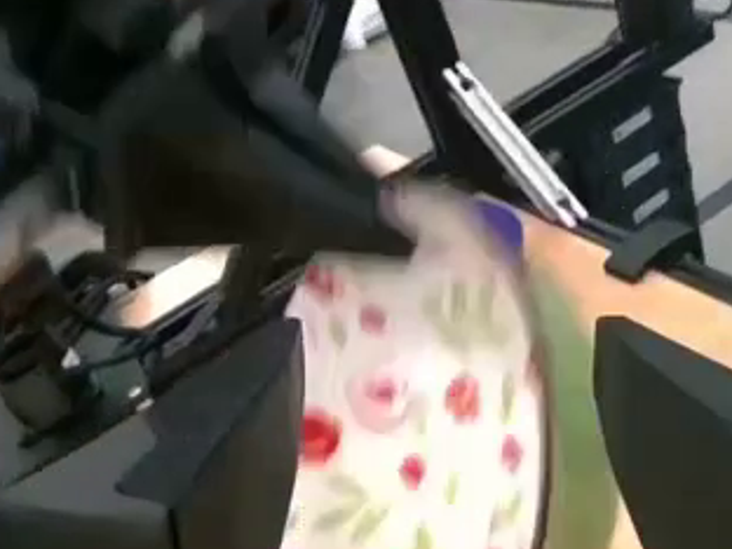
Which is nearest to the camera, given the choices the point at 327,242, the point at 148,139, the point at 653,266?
the point at 148,139

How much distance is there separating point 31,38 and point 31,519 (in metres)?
0.163

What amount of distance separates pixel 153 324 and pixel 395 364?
1.369 ft

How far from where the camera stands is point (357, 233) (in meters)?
0.197

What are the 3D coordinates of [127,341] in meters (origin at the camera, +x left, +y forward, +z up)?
(0.180, 0.585, -0.050)

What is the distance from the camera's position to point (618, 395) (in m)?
0.095

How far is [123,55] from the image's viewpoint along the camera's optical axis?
18.3 centimetres

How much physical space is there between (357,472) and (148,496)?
16.8 cm

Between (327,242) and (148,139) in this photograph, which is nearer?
(148,139)

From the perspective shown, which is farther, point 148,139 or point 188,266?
point 188,266

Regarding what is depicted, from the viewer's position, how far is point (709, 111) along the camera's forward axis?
2.163 meters

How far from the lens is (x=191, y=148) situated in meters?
0.183

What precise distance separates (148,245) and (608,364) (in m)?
0.141

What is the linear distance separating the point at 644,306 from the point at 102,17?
358 millimetres

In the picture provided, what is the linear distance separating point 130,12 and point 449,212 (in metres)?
0.094

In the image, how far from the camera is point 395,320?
216mm

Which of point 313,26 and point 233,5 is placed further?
point 313,26

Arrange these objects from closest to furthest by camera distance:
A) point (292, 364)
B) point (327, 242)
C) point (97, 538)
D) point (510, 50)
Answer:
point (97, 538) → point (292, 364) → point (327, 242) → point (510, 50)

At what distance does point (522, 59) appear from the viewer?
9.364 ft

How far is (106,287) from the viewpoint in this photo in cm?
68.4

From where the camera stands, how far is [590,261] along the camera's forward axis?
49.6 centimetres

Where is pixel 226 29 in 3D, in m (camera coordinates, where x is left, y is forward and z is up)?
(0.037, 0.200, 0.065)

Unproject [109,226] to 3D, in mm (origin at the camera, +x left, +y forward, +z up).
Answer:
(65, 194, 12)
